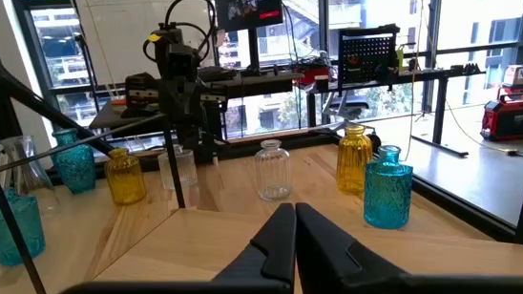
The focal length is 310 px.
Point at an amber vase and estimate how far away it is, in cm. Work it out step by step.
Pixel: (122, 168)
Endpoints: (117, 149), (132, 202)
Size in the image = sqrt((132 - 117)**2 + (202 - 149)**2) = 55 px
Actual size ~ 10.3 cm
Distance from the camera = focal length * actual size / size in the image = 310 * 10.3 / 55 = 58.1 cm
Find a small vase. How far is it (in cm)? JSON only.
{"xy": [73, 160], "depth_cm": 61.6}
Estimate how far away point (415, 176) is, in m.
0.543
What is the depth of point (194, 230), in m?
0.385
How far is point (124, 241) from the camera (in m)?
0.454
